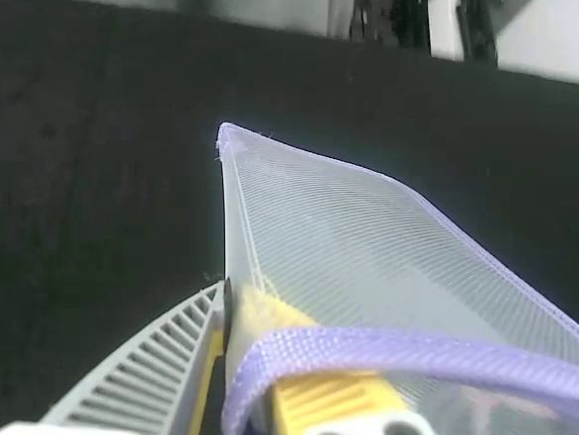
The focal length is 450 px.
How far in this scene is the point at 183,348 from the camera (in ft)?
0.322

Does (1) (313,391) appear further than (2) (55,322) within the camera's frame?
No

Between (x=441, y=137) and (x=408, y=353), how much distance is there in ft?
1.011

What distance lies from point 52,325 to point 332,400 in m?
0.254

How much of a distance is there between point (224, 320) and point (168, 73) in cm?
28.1

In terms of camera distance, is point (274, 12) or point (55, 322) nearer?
point (55, 322)

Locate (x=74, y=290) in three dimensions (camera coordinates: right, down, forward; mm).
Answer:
(-139, 47, 288)

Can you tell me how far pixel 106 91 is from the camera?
1.104ft

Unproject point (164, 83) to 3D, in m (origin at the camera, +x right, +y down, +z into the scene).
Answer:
(-0.097, -0.104, 0.346)

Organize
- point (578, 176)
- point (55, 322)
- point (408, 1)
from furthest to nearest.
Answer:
1. point (408, 1)
2. point (578, 176)
3. point (55, 322)

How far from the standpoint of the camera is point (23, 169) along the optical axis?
1.009 feet

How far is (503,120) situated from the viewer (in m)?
0.387

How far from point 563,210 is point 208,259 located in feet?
0.935

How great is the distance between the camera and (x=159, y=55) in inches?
13.92

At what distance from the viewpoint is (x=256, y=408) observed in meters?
0.091

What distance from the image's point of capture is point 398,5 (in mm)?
1299

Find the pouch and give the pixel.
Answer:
[365,254]

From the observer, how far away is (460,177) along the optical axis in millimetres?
363
